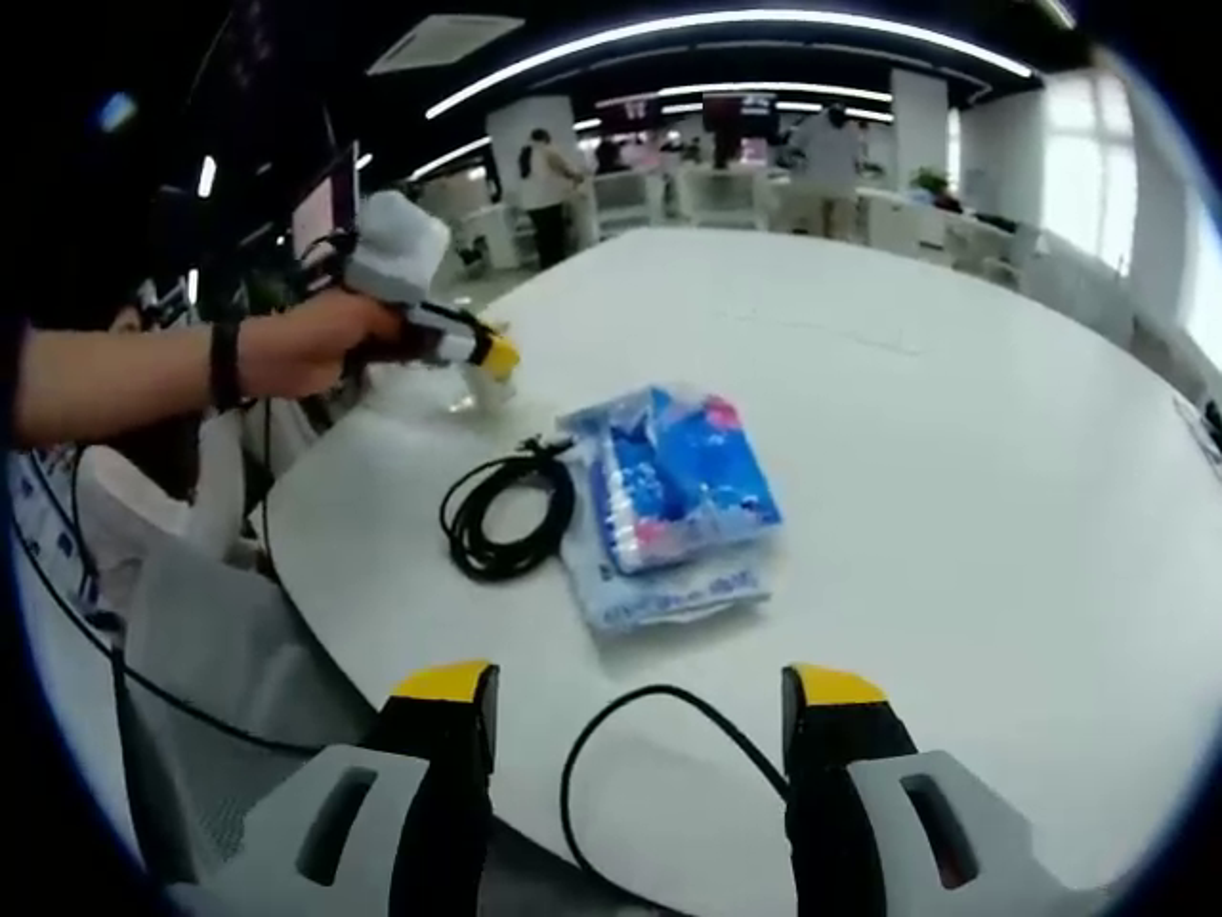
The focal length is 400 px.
Question: the blue tissue pack located at (680,491), width
Measure in millimeters.
Answer: Maybe 119 mm.

Question: Distance of the blue tissue pack located at (680,491) from the lens (millimeters)?
Answer: Looks like 243 mm.

